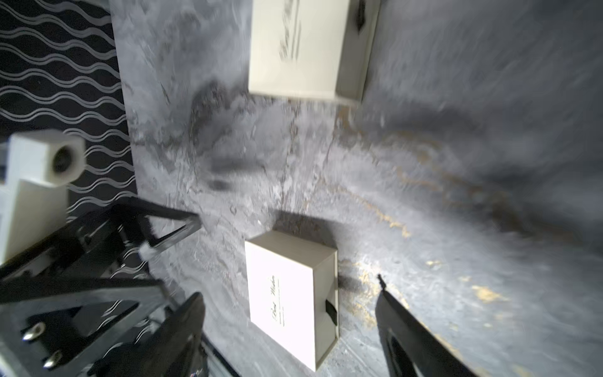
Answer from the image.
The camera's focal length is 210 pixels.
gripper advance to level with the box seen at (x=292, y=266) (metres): 0.06
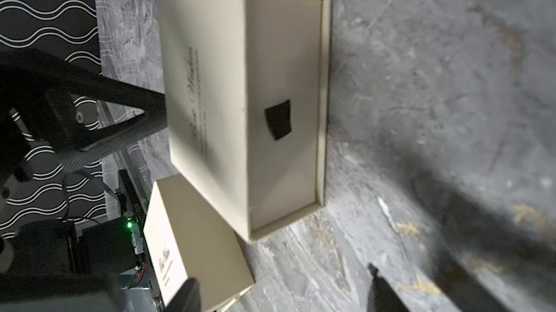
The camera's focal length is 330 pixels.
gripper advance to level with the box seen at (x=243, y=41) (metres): 0.03
